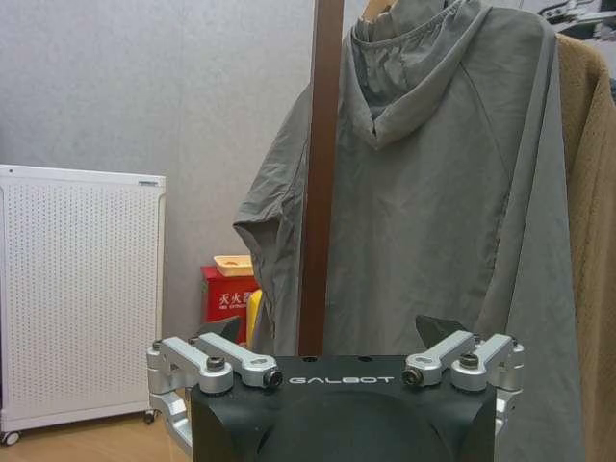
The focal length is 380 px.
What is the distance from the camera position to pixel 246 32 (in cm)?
175.7

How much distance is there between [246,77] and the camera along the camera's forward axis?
178.9cm

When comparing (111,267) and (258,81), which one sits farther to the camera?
(258,81)

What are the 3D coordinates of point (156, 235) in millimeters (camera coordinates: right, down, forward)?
(-555, -6, 1379)

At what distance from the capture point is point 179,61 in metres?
1.656

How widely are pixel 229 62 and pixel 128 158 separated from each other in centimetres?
63.2

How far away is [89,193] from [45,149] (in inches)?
18.21

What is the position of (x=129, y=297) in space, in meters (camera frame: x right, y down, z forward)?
(-0.638, 0.216, 1.346)

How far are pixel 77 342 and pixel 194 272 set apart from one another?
584mm

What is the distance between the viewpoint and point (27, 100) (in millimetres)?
1468

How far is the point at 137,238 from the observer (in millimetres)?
1355

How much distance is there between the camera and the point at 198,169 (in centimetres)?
175.9

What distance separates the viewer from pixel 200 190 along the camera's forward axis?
177.3cm

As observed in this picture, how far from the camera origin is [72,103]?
1525mm

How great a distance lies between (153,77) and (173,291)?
934 millimetres

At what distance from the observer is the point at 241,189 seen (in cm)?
184.7

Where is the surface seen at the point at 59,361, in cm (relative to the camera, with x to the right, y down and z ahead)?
(-82.8, 41.2, 125.1)

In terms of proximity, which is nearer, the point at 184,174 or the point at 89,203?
the point at 89,203

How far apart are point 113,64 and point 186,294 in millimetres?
1019

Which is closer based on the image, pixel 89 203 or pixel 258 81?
pixel 89 203

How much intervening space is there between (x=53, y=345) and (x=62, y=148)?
0.786m
